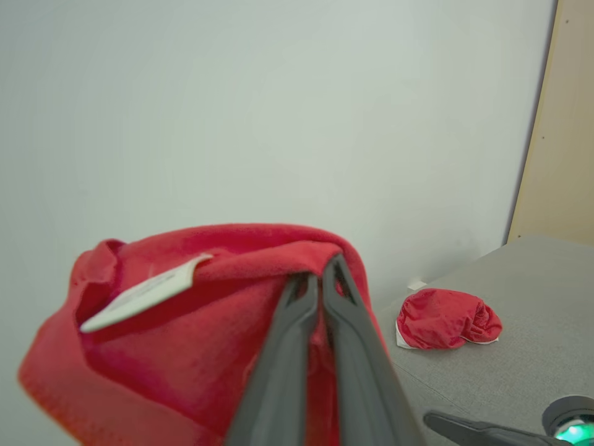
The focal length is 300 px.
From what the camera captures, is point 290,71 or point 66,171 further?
point 290,71

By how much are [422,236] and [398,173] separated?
0.980 ft

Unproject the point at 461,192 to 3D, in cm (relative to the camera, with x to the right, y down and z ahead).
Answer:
(65.6, -12.2, 116.6)

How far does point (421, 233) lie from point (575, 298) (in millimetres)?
500

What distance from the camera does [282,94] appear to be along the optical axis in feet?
2.07

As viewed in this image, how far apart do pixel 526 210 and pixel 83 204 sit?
1595 millimetres

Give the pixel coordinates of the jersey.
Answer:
(195,328)

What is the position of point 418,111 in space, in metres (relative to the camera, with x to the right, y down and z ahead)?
(0.364, -0.334, 0.892)

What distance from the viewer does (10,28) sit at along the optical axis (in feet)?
1.27

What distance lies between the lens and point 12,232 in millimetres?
426

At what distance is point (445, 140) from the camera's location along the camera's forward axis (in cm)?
100.9

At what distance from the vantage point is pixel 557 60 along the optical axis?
1129 mm

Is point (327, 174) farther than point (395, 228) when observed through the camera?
No

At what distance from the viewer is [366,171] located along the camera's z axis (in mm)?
826

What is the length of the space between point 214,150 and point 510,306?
2.257 feet

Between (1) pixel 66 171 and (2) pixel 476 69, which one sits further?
(2) pixel 476 69

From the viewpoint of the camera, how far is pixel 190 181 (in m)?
0.56

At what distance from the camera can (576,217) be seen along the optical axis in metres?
1.15
